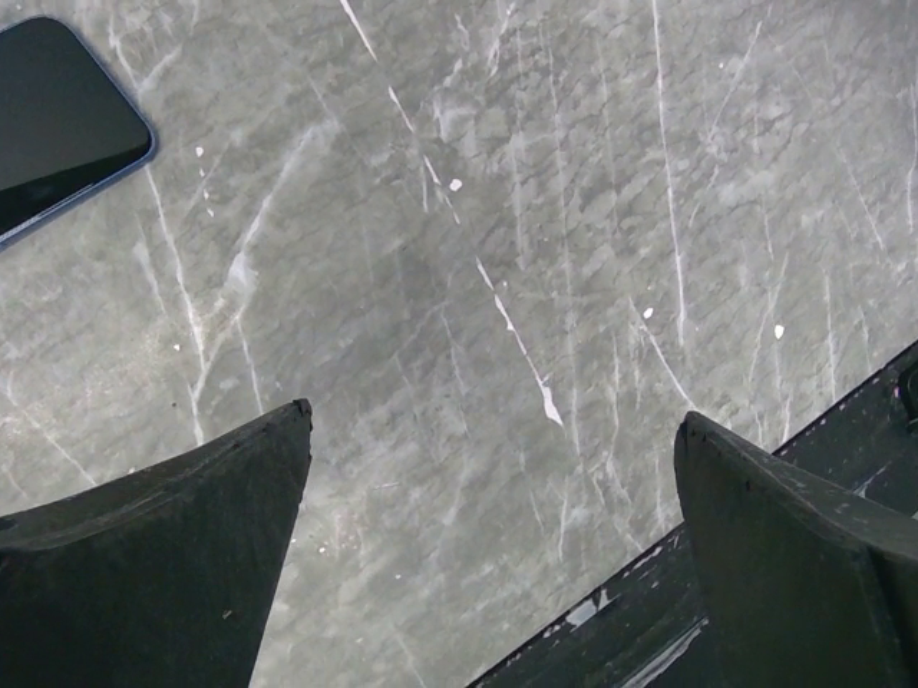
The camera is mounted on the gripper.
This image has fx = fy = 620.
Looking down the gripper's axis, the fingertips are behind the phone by sixteen centimetres.
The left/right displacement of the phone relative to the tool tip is twenty-one centimetres left.
